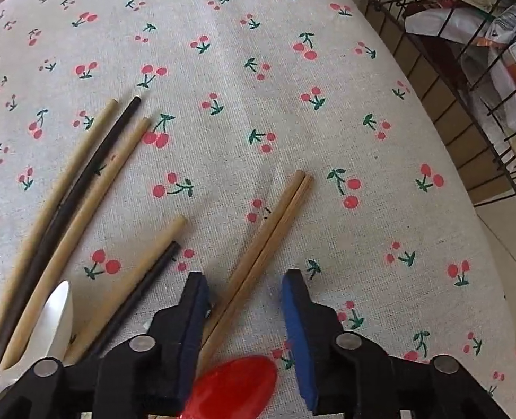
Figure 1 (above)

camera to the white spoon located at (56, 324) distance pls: 4.2 inches
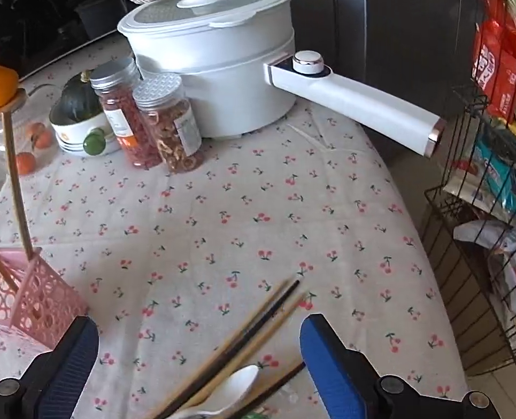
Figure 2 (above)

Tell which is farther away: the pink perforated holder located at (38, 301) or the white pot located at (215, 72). the white pot
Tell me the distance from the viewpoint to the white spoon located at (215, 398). 9.2 inches
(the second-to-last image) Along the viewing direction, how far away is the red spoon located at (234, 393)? 4.3 inches
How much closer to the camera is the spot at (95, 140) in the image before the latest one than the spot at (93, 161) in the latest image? 12.3 inches
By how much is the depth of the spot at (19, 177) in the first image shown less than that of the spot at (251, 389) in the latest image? 4.0 inches
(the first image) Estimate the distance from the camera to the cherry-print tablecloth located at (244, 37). 6.1 inches
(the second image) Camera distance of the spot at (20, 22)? 15.9 inches
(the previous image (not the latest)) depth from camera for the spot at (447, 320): 4.7 inches
